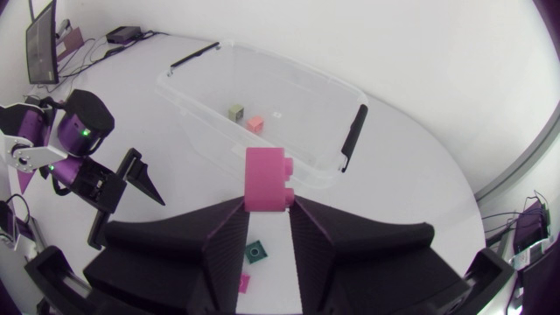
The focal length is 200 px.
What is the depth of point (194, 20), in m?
0.646
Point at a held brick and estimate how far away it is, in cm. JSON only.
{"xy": [267, 178], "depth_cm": 9.5}
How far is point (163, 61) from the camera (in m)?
0.586
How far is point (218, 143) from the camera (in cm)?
28.3
